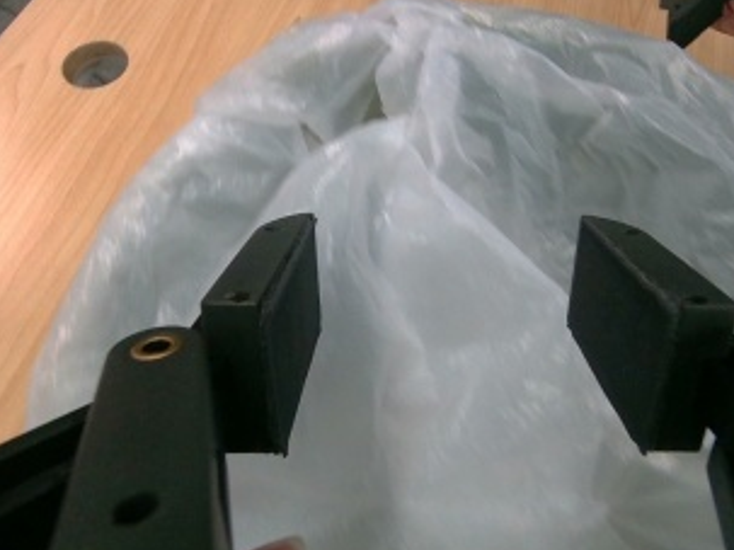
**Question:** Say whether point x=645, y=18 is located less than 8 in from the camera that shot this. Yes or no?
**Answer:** no

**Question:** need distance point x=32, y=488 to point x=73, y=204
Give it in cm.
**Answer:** 35.3 cm

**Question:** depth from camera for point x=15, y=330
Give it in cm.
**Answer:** 34.1 cm

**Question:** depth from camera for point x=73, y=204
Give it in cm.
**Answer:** 37.7 cm

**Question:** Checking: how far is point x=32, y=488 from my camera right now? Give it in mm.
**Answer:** 69 mm

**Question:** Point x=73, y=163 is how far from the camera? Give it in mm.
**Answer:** 391 mm

